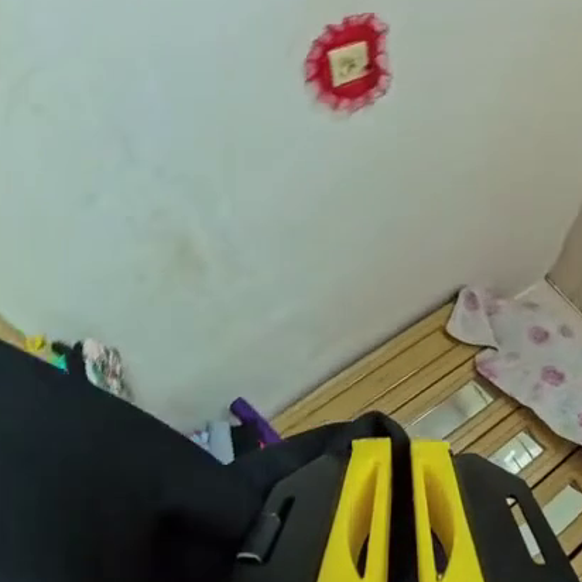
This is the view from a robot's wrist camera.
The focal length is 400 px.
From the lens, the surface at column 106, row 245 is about 1.34 meters away.
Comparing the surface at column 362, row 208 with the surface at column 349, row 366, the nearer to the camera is the surface at column 362, row 208.
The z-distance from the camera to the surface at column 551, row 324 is 2.69 meters.
